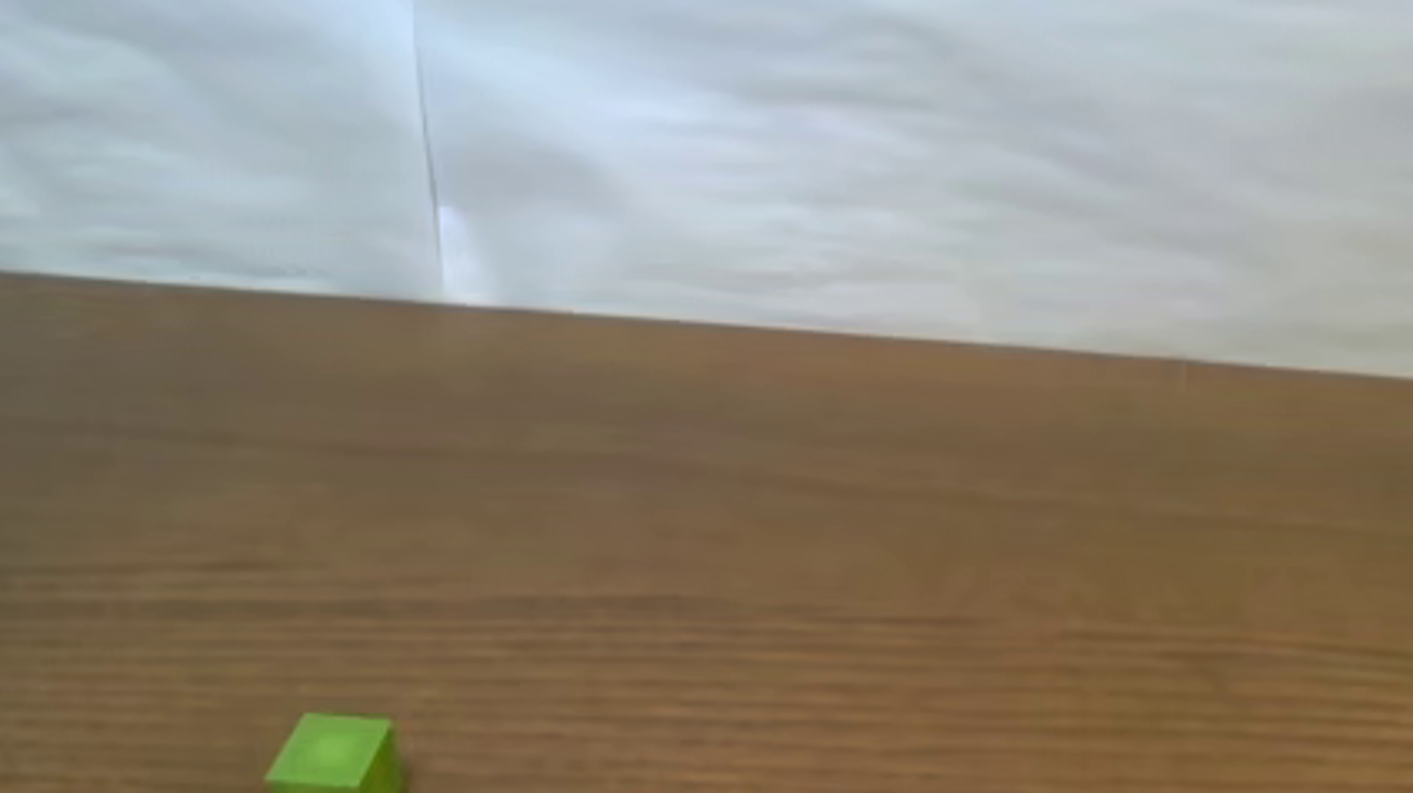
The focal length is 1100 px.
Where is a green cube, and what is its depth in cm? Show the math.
Location: (338, 768)
Endpoints: (268, 779), (401, 779)
Span in the image = 401 - 268 = 133 px
Actual span ≈ 3.5 cm
Depth = focal length * actual span / span in the image = 1100 * 3.5 / 133 = 28.9 cm
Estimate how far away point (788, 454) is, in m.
0.514
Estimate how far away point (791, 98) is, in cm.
56.4
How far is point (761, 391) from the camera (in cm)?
56.6
